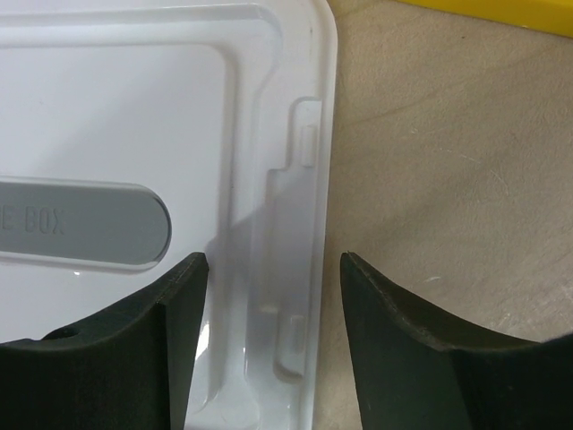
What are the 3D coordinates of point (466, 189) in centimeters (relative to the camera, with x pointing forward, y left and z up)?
(15.4, -7.0, 1.0)

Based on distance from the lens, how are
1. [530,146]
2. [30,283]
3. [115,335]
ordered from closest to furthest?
[115,335], [530,146], [30,283]

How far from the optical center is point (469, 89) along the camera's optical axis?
0.153 meters

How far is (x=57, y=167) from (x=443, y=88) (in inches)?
6.46

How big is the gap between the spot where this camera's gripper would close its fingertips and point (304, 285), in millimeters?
19

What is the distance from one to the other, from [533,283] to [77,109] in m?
0.198

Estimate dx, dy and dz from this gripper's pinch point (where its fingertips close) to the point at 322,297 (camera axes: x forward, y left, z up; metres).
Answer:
(0.014, -0.020, -0.017)

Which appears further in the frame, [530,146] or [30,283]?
[30,283]

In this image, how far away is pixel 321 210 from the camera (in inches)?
6.04

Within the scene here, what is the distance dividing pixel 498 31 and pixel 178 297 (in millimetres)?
151

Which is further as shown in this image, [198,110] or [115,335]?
[198,110]

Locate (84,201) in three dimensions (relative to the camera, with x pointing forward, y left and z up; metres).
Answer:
(0.165, 0.087, 0.006)

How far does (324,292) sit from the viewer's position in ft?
0.536

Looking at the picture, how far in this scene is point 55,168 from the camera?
0.166 metres

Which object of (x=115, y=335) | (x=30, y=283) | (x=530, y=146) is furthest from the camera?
(x=30, y=283)

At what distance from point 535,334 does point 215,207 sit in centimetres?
13.5

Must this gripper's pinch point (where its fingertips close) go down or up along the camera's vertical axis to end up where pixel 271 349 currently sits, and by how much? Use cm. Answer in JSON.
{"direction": "down", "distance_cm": 3.7}

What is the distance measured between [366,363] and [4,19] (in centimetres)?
20.3

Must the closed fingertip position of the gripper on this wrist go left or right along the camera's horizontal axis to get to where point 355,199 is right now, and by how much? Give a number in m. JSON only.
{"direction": "right", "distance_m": 0.033}

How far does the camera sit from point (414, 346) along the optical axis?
7.0 centimetres

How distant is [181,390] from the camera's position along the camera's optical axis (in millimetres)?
107

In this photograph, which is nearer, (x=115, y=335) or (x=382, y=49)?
(x=115, y=335)

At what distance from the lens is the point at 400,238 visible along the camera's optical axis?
6.21 inches

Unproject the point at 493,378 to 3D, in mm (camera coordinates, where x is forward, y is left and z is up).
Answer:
(50, -27, -21)

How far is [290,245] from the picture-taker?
0.155m

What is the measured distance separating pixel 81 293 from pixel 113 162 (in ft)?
0.193

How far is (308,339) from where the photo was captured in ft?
0.521
